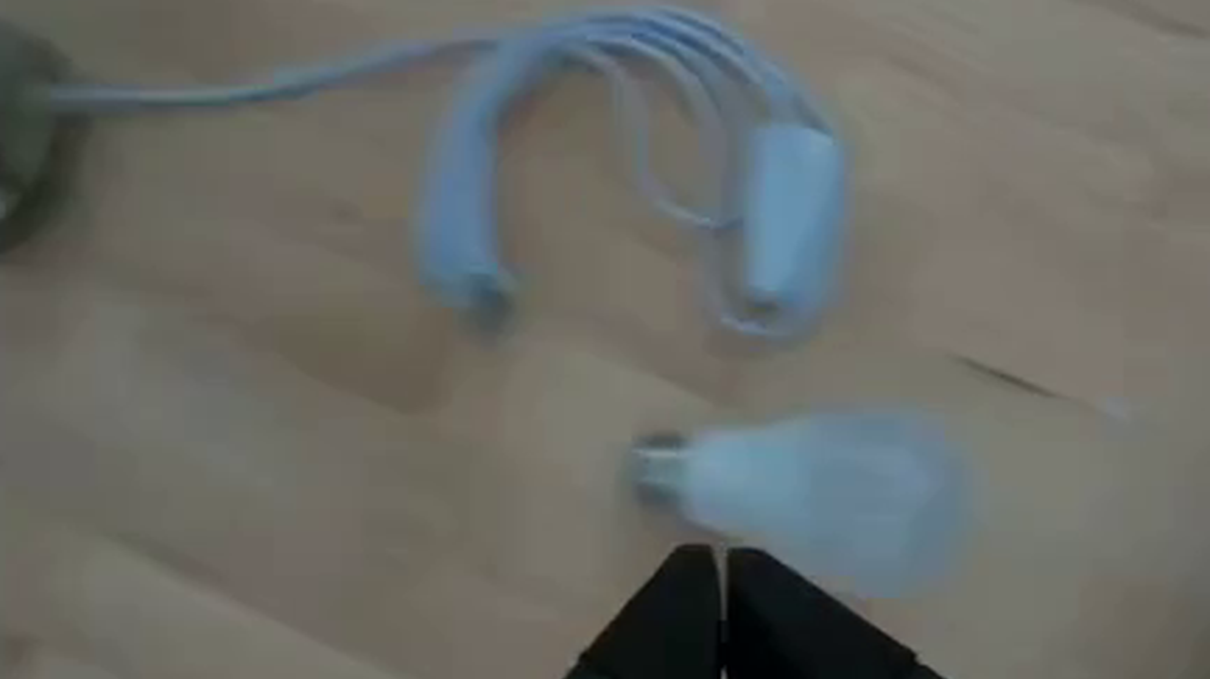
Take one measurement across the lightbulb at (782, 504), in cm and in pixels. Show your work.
True size ≈ 9.7 cm
Endpoints: (669, 504), (957, 504)
Size in pixels = 957 − 669 = 288 px
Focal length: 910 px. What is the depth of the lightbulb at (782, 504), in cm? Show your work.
Depth = focal length × true size / size in pixels = 910 × 9.7 / 288 = 30.6 cm
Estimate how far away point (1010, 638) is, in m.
0.30
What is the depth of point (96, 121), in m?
0.36
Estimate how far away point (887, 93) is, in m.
0.32
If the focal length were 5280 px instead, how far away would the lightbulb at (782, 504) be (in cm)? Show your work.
Depth = focal length × true size / size in pixels = 5280 × 9.7 / 288 = 177.8 cm
